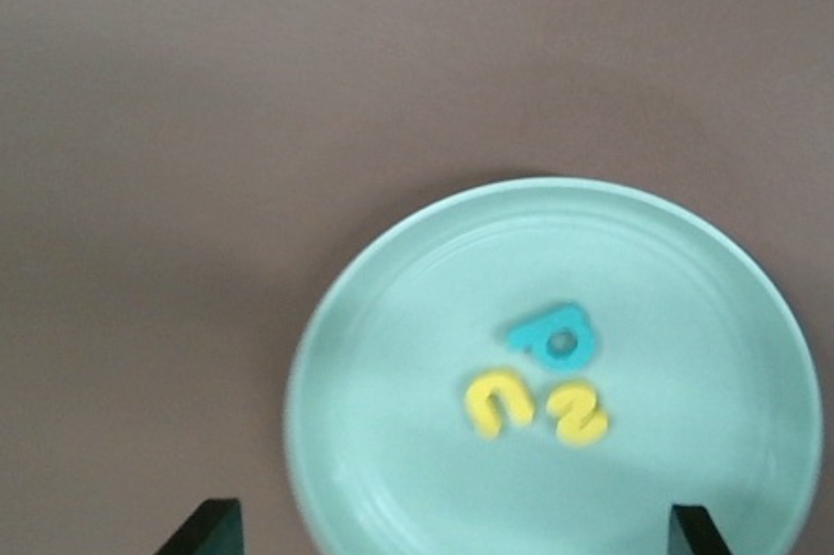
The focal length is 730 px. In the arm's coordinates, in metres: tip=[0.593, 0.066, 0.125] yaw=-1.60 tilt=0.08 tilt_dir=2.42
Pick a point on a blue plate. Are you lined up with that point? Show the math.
Blue plate: at (511, 552)
Going straight down, the gripper lands at: (494, 354)
Offset right in the image ≈ 0.006 m
Offset up in the image ≈ -0.088 m
Image right, in the arm's axes = (cos(yaw), sin(yaw)) = (cos(-1.60), sin(-1.60)) = (-0.029, -1.000)
Image up, in the arm's axes = (-sin(yaw), cos(yaw)) = (1.000, -0.029)
Move = offset right · image right + offset up · image up = 0.006 · (-0.029, -1.000) + (-0.088) · (1.000, -0.029) = (-0.088, -0.003) m
Goal = tip + move = (0.593, 0.066) + (-0.088, -0.003) = (0.505, 0.063) m
Length of the move = √((-0.088)² + (-0.003)²) = 0.088 m
Lined up (within 0.02 m)? 0.088 ≥ 0.02, so no
